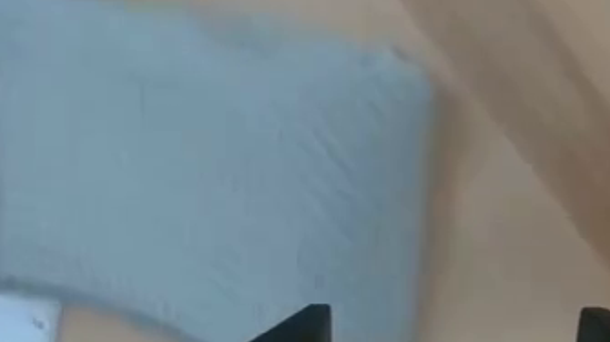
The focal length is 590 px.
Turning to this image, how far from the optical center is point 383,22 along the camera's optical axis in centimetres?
19.1

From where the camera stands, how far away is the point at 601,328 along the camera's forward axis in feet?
0.285

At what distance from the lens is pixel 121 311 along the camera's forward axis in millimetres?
242

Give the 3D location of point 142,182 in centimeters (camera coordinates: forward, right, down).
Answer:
(23.7, -5.9, 0.5)

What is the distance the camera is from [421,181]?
183mm

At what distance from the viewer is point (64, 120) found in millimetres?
255

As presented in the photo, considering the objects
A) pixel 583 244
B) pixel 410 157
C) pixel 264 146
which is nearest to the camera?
pixel 583 244

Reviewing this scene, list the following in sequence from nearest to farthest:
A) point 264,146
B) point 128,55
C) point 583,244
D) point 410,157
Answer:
point 583,244, point 410,157, point 264,146, point 128,55

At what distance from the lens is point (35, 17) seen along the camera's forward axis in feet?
0.860

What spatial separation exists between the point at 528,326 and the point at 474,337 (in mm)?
18

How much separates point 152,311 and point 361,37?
13.0 centimetres

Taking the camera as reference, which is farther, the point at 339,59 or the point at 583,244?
the point at 339,59

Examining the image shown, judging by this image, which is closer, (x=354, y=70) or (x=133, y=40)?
(x=354, y=70)

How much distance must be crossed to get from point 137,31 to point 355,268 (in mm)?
121

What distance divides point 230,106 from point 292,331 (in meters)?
0.139

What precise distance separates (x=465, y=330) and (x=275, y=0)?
0.126 meters

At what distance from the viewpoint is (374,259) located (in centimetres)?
19.1

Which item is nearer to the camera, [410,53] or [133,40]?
[410,53]

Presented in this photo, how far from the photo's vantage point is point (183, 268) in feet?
0.747

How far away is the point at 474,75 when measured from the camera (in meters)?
0.176

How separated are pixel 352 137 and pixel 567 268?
80mm

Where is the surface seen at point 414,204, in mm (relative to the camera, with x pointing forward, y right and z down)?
(184, 35, 11)

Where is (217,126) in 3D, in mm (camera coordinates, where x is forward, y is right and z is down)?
(221, -29, -15)
